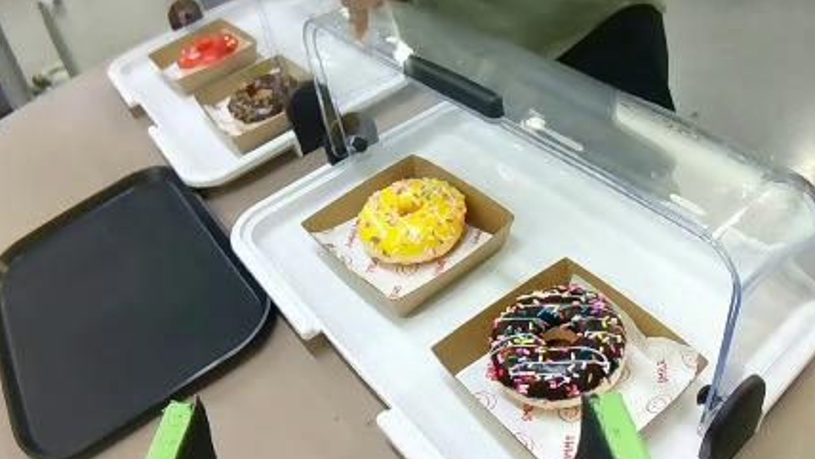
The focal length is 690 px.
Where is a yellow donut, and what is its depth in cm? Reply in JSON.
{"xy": [410, 219], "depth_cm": 56.5}
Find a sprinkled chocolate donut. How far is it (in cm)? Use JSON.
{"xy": [558, 341], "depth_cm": 44.6}
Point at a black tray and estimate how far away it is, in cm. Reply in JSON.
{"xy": [122, 299], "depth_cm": 60.8}
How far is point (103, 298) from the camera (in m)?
0.613
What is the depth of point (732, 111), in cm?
198.5
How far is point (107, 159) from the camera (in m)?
0.818
